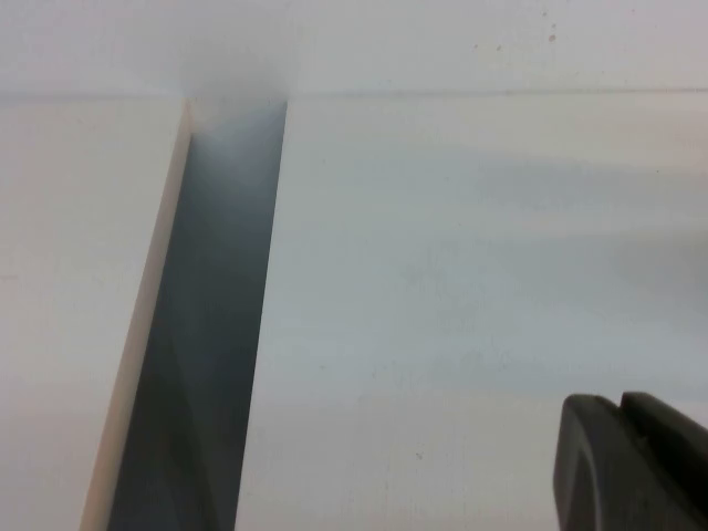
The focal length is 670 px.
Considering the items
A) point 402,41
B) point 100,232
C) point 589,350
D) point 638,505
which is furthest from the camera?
point 402,41

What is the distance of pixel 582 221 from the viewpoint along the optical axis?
43.9 cm

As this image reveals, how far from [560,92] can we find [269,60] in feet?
0.841

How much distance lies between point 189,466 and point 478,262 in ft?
1.863

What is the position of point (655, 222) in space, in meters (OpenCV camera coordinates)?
(0.198, -0.034, 0.437)

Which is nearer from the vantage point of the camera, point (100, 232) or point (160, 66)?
point (100, 232)

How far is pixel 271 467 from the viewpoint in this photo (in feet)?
0.961

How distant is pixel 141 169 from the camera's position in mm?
497

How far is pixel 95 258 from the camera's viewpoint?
1.356 feet

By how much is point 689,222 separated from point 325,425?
0.283 metres

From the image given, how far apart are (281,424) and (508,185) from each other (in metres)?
0.257

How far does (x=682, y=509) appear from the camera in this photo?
2.94 inches

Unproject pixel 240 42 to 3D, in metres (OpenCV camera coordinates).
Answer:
(-0.090, -0.193, 0.558)

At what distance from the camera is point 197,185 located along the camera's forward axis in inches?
25.47

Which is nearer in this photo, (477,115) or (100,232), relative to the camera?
(100,232)

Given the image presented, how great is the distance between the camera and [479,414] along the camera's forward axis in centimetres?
31.5

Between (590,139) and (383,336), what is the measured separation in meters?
0.278

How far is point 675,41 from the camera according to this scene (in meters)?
0.571

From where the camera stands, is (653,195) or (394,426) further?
(653,195)

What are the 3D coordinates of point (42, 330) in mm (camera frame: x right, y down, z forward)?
(-166, 30, 364)

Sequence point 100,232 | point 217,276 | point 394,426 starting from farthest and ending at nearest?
point 217,276
point 100,232
point 394,426

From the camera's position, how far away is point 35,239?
42.9cm

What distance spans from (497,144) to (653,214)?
13.1 cm
